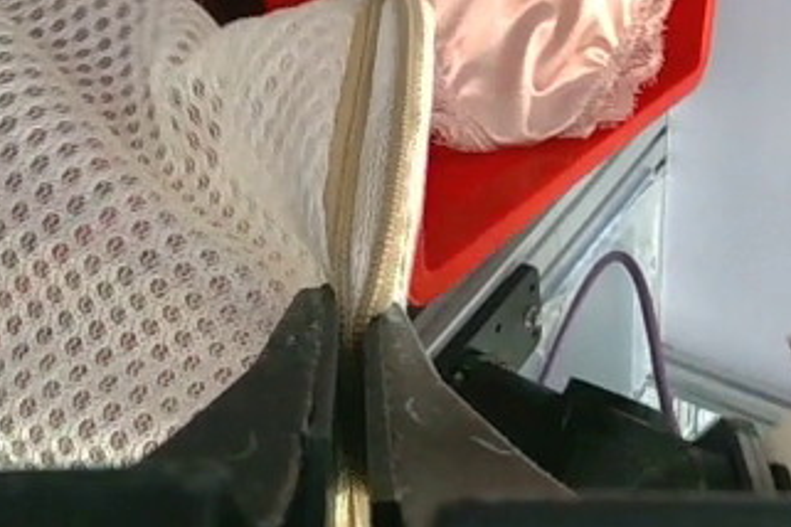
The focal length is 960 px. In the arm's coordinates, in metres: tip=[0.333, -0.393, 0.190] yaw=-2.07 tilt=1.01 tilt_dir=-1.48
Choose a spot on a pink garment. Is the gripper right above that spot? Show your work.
Pink garment: at (553, 55)
Going straight down, the gripper lands at: (171, 237)
Offset right in the image ≈ 0.288 m
Offset up in the image ≈ -0.032 m (as if seen from straight overhead; perspective puts the point's pixel above the landing spot)
Image right, in the arm's axes = (cos(yaw), sin(yaw)) = (cos(-2.07), sin(-2.07)) = (-0.479, -0.878)
Image up, in the arm's axes = (-sin(yaw), cos(yaw)) = (0.878, -0.479)
Move = offset right × image right + offset up × image up = 0.288 × (-0.479, -0.878) + (-0.032) × (0.878, -0.479) = (-0.166, -0.238) m
Target = tip + move = (0.333, -0.393) + (-0.166, -0.238) = (0.167, -0.631) m
Length of the move = √((-0.166)² + (-0.238)²) = 0.290 m
Lined up (within 0.02 m)? 0.290 ≥ 0.02, so no
